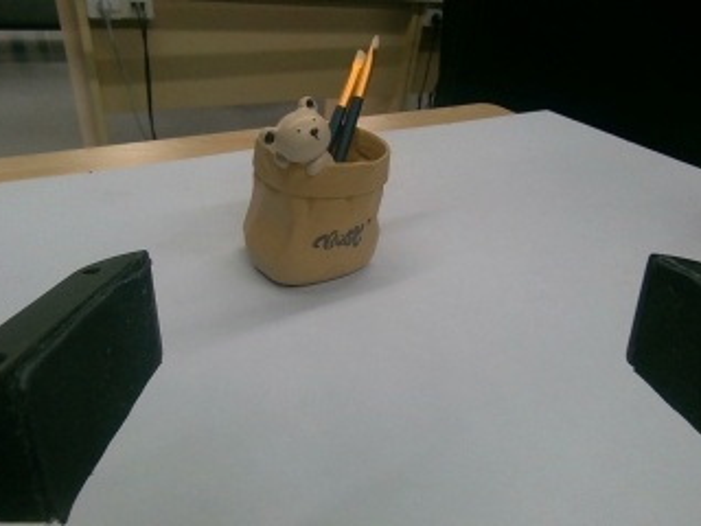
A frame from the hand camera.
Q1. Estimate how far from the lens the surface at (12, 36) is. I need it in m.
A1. Somewhere near 3.428 m.

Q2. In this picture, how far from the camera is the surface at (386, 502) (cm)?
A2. The surface at (386, 502) sits about 18.2 cm away.

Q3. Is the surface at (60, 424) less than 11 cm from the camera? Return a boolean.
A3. True

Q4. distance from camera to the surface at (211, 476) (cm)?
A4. Approximately 18.2 cm.

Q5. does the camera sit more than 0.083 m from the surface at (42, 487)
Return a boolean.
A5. False

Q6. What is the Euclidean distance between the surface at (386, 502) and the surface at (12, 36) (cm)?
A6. 445.8 cm or so.

